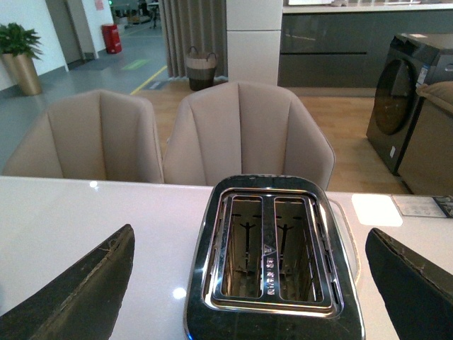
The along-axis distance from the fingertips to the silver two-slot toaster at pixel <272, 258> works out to 12.1 centimetres.
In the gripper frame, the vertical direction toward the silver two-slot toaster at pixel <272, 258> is down.
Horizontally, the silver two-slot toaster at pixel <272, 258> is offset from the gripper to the right.
